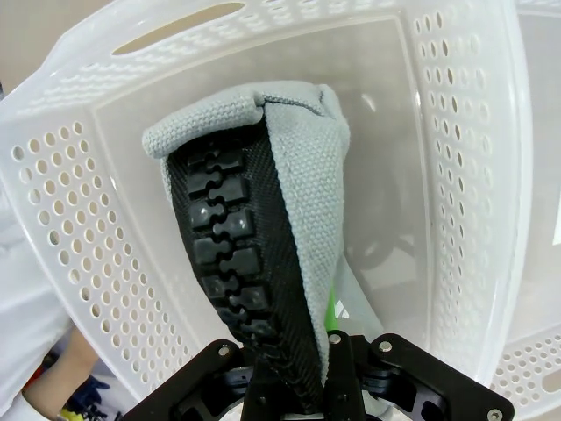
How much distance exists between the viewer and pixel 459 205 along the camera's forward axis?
133 mm

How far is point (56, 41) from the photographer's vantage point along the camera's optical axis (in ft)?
0.476

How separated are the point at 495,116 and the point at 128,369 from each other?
8.95 inches

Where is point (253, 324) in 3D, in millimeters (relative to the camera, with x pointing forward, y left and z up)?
(66, 6, -24)

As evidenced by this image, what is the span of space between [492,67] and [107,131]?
7.65 inches

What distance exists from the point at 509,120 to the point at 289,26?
0.343 ft

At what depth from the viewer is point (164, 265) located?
0.205 metres

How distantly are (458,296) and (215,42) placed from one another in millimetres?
180

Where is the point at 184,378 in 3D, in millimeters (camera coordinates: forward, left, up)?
(89, 31, -51)

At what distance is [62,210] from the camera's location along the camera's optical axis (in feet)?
0.465

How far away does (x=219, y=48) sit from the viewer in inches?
5.53

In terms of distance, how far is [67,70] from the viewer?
93mm

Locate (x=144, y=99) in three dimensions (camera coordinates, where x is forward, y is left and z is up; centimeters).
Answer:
(15.8, 7.7, 6.5)

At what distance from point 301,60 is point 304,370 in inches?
5.29

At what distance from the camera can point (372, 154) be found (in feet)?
0.531

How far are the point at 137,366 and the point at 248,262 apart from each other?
6.62 inches

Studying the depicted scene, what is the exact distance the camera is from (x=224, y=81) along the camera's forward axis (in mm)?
151

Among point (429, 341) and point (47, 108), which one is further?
point (429, 341)

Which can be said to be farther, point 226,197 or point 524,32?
point 524,32

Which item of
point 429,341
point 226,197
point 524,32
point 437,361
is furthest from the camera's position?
point 429,341

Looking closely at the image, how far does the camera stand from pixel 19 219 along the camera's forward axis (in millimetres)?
117

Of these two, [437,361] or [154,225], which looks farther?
[154,225]

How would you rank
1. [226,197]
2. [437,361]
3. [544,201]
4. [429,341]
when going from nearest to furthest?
[226,197] → [437,361] → [544,201] → [429,341]
